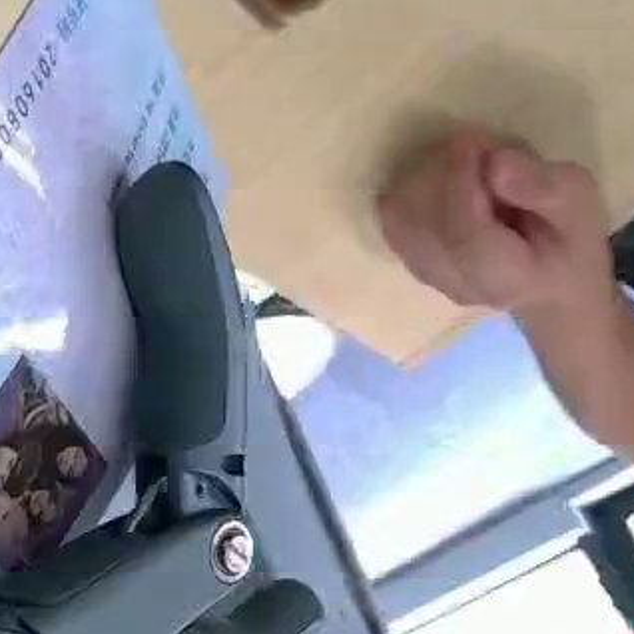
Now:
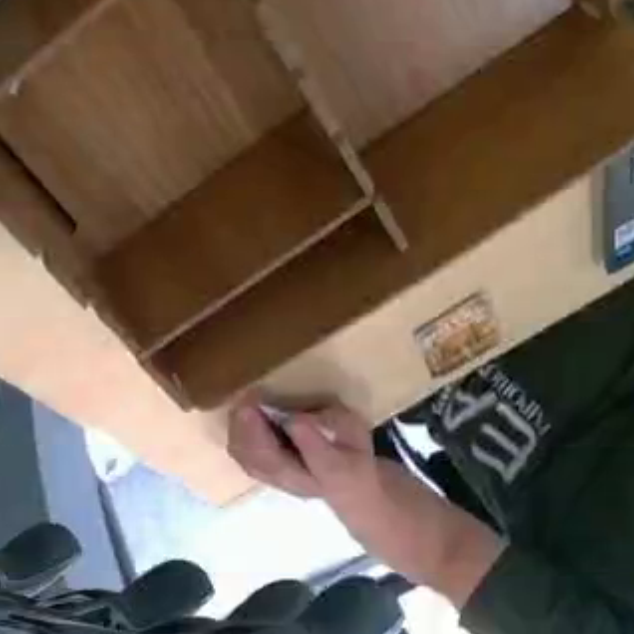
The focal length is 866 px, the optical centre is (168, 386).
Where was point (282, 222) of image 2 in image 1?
out of view
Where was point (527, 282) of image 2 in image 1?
out of view
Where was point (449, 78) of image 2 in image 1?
out of view
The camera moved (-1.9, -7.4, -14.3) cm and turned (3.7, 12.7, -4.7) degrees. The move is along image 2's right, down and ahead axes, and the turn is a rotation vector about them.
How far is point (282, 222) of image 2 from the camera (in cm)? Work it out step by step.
In image 1: out of view, so can't triangulate
Depth by eye ≈ 30.0 cm
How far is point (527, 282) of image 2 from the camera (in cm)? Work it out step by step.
In image 1: out of view, so can't triangulate
Depth by eye ≈ 62.3 cm
